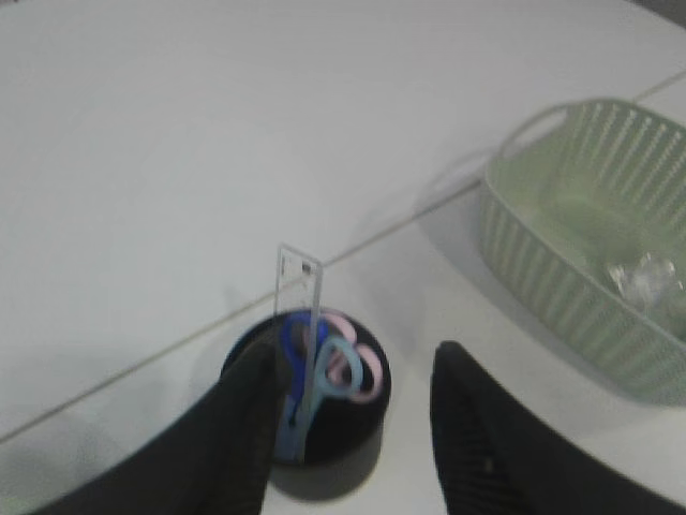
Question: Fingertips to the ruler located at (297, 322), what's the distance?
Answer: About 141 mm

